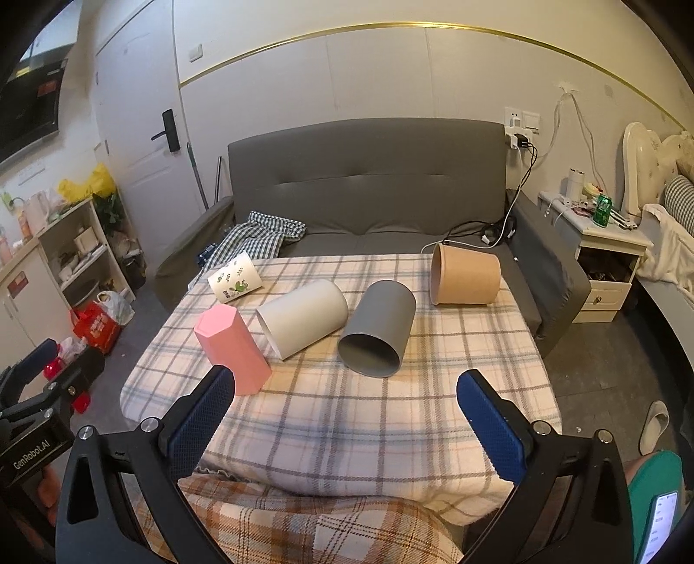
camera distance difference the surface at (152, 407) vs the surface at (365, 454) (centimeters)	5
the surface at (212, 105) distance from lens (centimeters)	94
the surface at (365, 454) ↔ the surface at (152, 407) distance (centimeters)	29
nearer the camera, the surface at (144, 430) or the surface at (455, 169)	surface at (144, 430)
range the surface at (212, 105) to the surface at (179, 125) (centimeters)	26
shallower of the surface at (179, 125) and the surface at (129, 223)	surface at (179, 125)
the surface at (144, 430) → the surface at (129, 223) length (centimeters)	225
